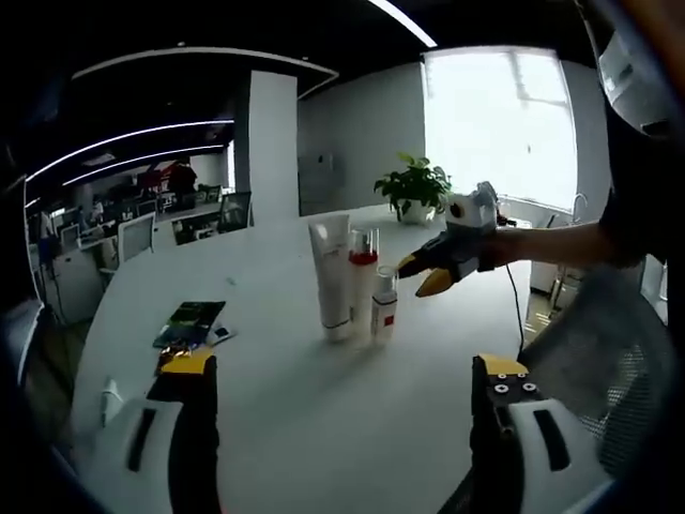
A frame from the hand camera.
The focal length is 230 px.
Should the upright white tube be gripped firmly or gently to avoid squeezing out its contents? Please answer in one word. Gently
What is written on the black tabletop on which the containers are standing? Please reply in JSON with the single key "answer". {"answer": "The tabletop is not black; it is white, and no writing is visible on it."}
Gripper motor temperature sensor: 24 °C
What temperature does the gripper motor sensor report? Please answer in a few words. 24 °C
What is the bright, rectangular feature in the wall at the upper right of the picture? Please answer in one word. Window
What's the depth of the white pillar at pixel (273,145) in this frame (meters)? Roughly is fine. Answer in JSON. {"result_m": 2.6}
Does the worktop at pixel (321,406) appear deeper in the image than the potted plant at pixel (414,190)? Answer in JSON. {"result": false}
